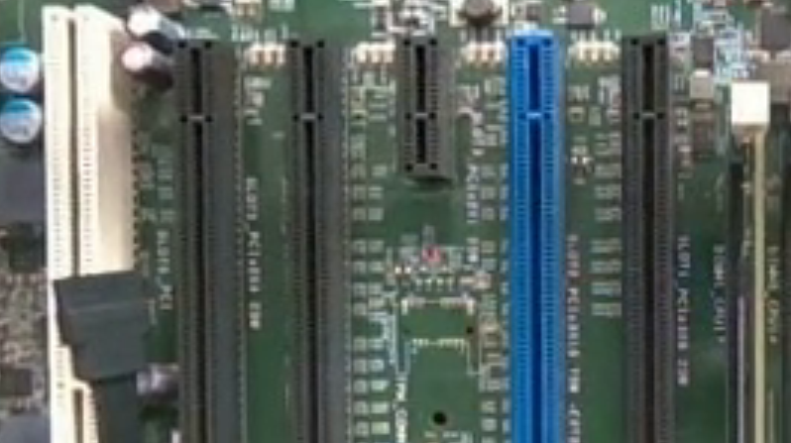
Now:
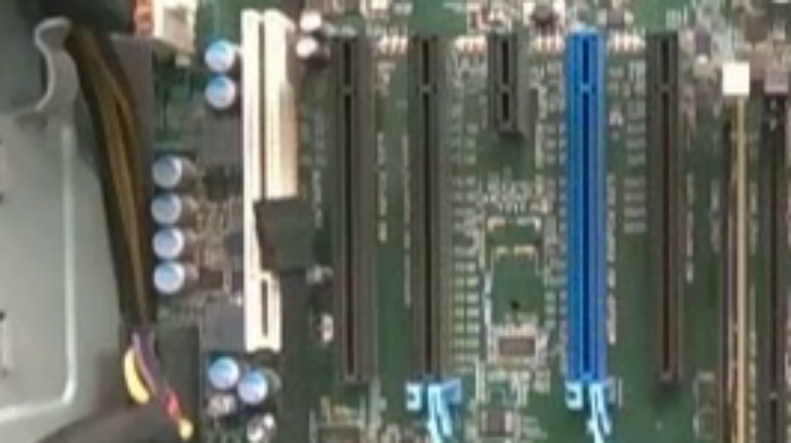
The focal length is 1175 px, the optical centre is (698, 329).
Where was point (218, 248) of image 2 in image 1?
[26, 338]
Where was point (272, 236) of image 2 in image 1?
[81, 329]
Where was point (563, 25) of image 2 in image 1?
[505, 25]
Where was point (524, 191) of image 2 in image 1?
[452, 260]
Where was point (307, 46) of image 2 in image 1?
[140, 55]
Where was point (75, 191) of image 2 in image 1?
out of view
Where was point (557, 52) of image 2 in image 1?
[497, 63]
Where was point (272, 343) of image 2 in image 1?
out of view
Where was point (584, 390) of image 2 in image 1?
out of view
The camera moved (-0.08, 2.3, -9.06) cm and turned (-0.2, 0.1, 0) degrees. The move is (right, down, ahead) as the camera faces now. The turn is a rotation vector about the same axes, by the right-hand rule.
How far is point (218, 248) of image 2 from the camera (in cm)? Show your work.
In image 1: (26, 338)
Lens distortion: small
Corrected for the turn = (26, 338) rotated by (0.2, -0.1, 0) degrees = (23, 334)
Parallax in x = 23 - 218 = -195 px
Pixels from centre = 23 - 698 = -675 px
Depth = (focal length * move right - pixels from centre * move ahead) / parallax = (1175 * (-0.08) - (-675) * (-9.06)) / (-195) = (-94 - 6115.5) / (-195) = -6209.5 / (-195) = 31.8 cm
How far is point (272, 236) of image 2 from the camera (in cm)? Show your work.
In image 1: (81, 329)
Lens distortion: small
Corrected for the turn = (81, 329) rotated by (0.2, -0.1, 0) degrees = (78, 325)
Parallax in x = 78 - 272 = -194 px
Pixels from centre = 78 - 698 = -620 px
Depth = (focal length * move right - pixels from centre * move ahead) / parallax = (1175 * (-0.08) - (-620) * (-9.06)) / (-194) = (-94 - 5617.2) / (-194) = -5711.2 / (-194) = 29.4 cm
